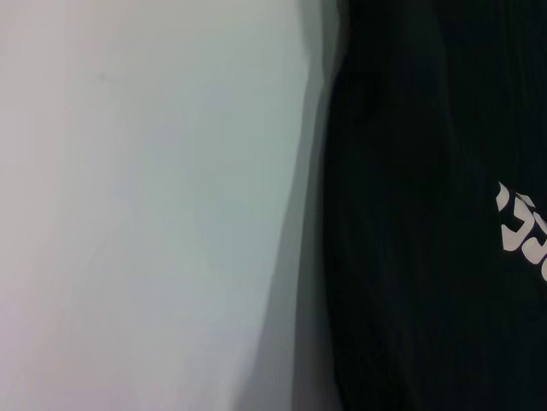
Which of pixel (30,390) and pixel (208,215) is at the front, depth-wise?

pixel (30,390)

I'd like to know which is nearer the camera: pixel (47,32) or pixel (232,144).

pixel (47,32)

Estimate how far from the lens pixel (297,343) is. Answer in centimeters.

about 19.3 cm

How much is the distance from pixel (232,144) to pixel (30,390)? Answer in centimeters.

about 10.0 cm

